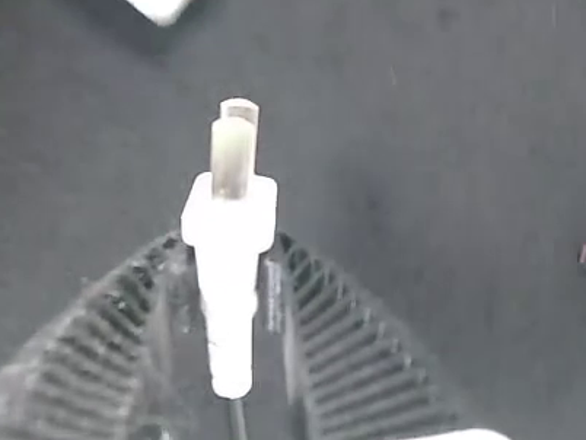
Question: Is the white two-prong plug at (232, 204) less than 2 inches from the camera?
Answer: no

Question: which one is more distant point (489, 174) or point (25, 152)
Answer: point (489, 174)

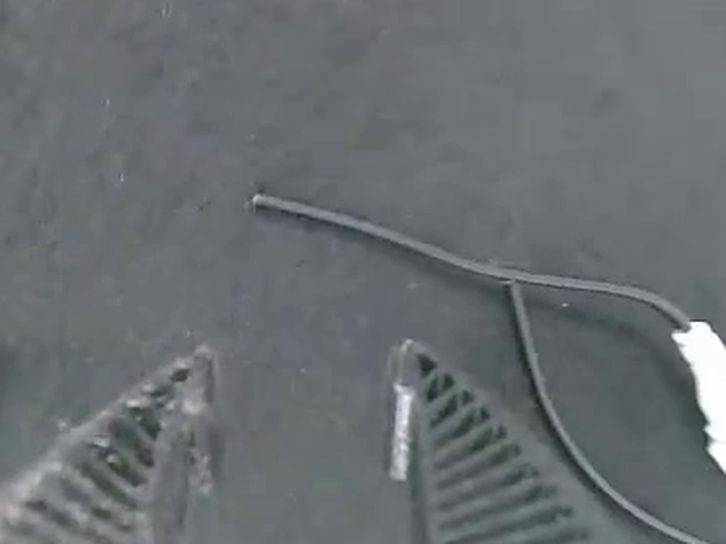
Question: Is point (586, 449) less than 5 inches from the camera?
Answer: no

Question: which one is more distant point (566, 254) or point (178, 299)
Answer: point (566, 254)

